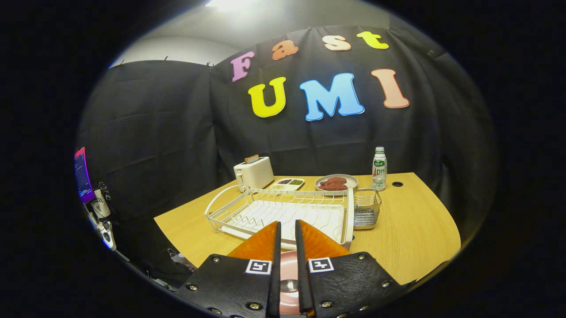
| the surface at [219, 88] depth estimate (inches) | 41 |
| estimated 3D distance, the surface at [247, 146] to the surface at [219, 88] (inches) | 28 |
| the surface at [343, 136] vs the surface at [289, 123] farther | surface at [289, 123] |
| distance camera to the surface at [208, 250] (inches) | 12 |
